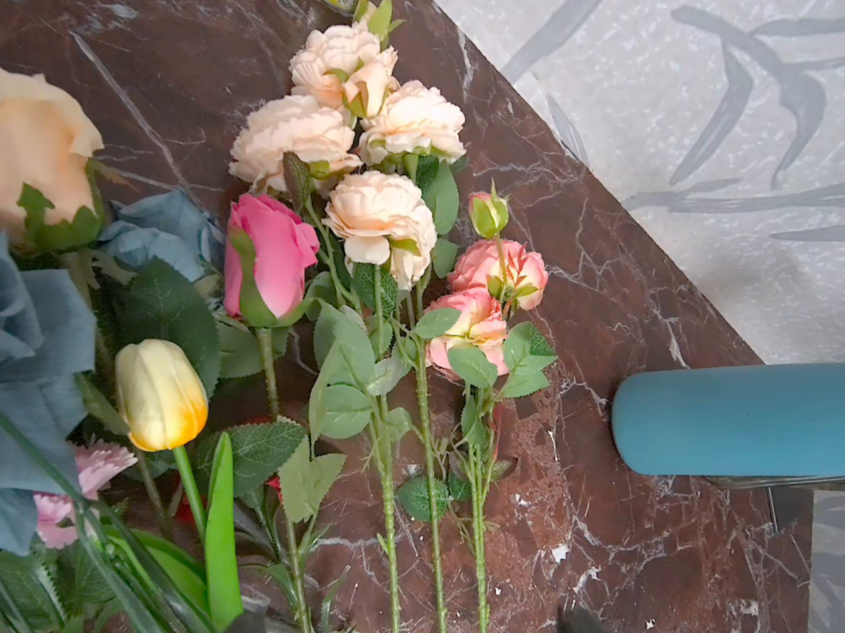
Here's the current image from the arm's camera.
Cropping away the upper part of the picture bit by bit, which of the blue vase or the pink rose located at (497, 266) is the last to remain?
The blue vase.
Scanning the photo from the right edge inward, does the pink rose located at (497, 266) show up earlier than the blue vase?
No.
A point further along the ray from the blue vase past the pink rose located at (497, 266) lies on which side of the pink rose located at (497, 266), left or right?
Left.
